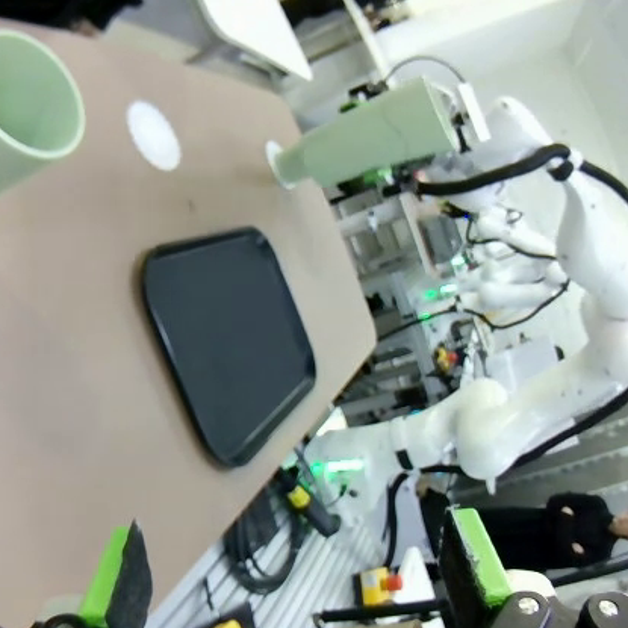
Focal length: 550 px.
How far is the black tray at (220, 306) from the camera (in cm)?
68.9
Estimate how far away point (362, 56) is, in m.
3.456
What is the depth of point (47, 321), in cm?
44.6
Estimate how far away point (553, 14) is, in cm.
315.4
